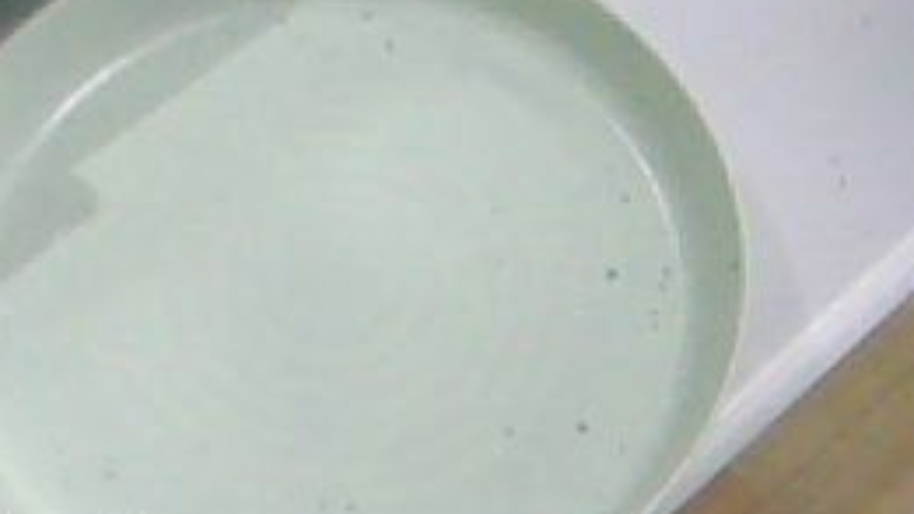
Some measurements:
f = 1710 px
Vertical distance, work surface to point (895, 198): 0.0 cm
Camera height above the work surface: 35.2 cm
